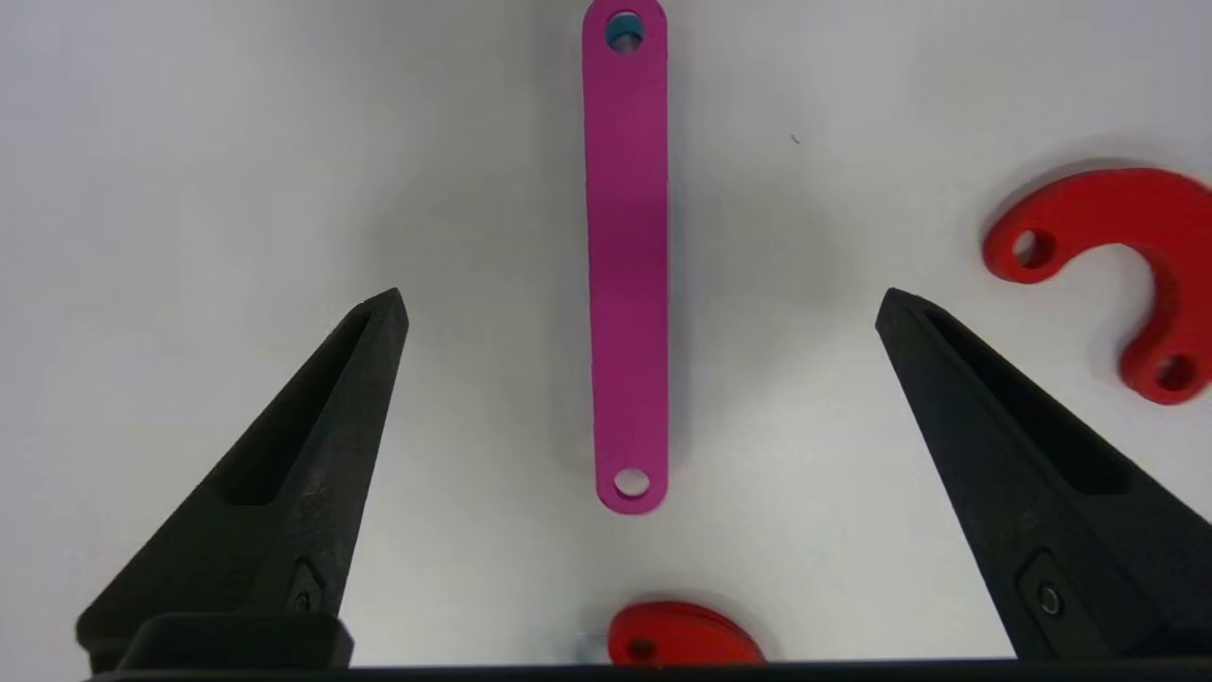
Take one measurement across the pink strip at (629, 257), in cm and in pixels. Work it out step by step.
True size ≈ 1.9 cm
Edges: (589, 257), (666, 257)
Apparent size = 666 − 589 = 77 px
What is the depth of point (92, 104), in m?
0.167
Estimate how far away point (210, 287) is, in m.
0.176
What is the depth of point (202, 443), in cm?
18.7
